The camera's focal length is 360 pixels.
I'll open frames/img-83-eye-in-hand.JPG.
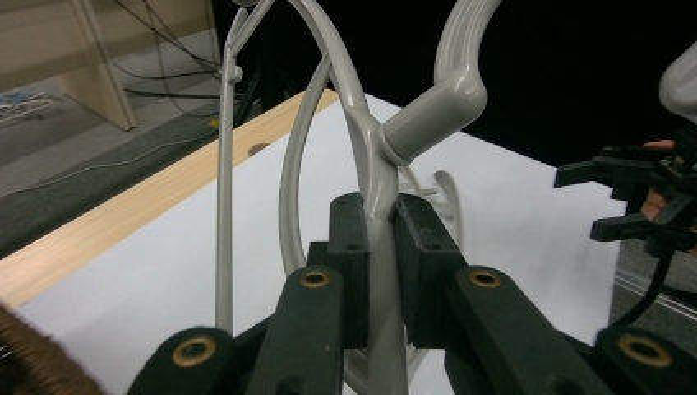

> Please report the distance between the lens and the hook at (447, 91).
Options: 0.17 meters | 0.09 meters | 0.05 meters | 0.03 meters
0.09 meters
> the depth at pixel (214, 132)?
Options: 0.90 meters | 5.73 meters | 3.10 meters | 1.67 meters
1.67 meters
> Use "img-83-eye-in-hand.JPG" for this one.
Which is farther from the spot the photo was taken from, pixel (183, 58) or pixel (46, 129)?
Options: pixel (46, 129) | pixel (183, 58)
pixel (183, 58)
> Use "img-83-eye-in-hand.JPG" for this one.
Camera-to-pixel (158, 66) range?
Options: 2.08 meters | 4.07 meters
2.08 meters
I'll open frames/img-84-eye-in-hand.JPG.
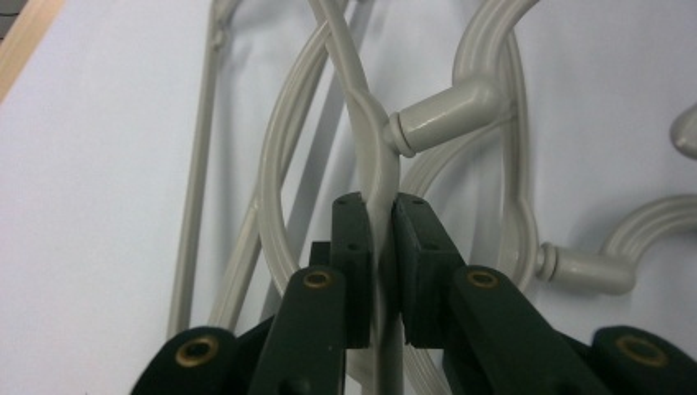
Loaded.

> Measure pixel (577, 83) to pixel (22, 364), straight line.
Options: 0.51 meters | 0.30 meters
0.30 meters
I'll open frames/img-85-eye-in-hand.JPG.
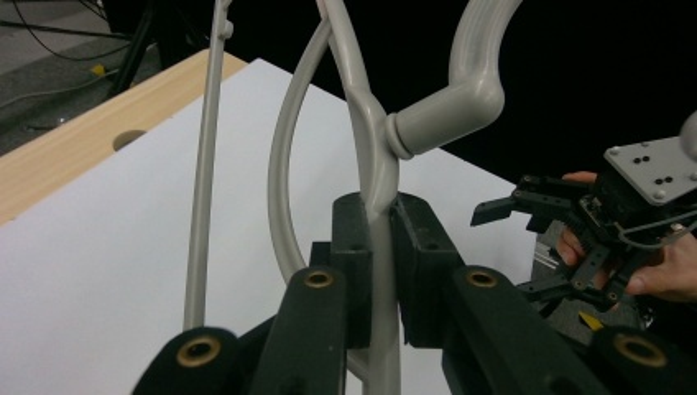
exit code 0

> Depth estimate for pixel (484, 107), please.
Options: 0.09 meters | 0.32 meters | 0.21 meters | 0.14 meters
0.09 meters
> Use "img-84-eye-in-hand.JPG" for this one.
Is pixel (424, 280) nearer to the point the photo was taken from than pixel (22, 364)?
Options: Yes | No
Yes
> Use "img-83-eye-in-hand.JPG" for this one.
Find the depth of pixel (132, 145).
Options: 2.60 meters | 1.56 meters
1.56 meters
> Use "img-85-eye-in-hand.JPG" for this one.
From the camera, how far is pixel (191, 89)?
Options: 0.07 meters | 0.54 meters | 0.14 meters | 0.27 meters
0.54 meters
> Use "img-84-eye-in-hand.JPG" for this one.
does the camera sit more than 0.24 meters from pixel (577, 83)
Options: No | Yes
No
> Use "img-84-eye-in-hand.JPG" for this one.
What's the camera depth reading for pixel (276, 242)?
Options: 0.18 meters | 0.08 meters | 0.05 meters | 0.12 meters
0.12 meters
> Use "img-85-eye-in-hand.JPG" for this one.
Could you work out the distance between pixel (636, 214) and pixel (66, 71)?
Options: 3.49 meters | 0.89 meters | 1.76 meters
1.76 meters
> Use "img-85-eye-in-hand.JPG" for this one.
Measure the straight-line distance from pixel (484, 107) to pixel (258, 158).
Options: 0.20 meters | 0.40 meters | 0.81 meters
0.40 meters
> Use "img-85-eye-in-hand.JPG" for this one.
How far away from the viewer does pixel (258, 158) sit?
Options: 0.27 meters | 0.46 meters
0.46 meters
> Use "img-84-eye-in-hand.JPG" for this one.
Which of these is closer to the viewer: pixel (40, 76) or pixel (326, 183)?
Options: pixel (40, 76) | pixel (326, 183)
pixel (326, 183)
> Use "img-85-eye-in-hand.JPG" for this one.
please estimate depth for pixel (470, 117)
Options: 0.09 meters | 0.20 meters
0.09 meters
